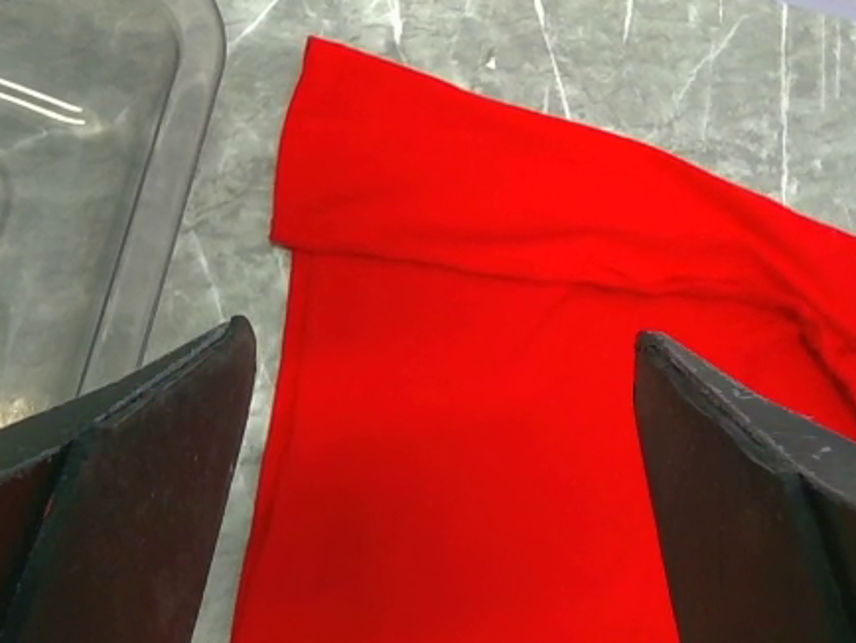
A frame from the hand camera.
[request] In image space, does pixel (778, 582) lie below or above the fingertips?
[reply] Below.
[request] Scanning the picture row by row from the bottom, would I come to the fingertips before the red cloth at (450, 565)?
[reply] No.
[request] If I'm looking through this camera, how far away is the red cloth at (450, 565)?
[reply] 14 inches.
